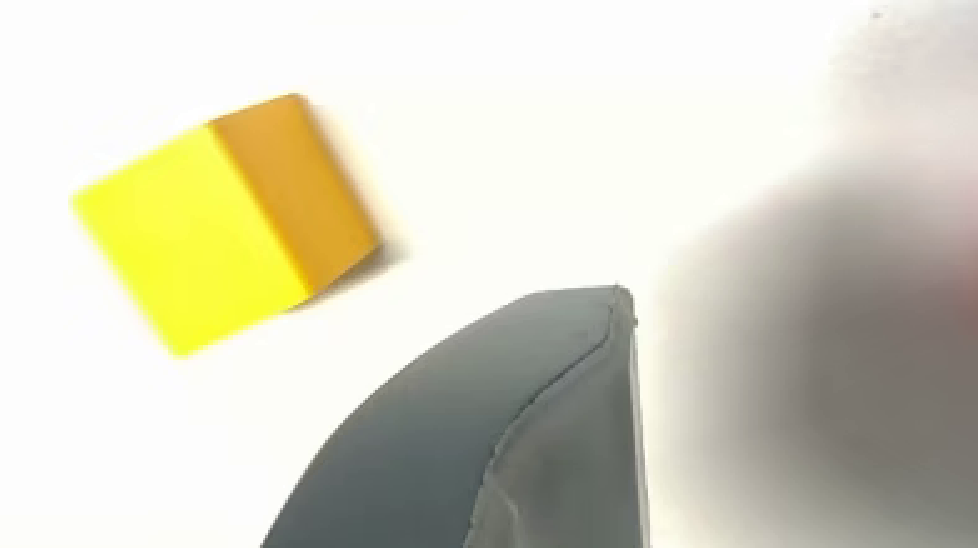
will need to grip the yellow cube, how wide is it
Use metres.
Roughly 0.054 m.
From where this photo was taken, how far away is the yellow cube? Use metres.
Roughly 0.200 m.
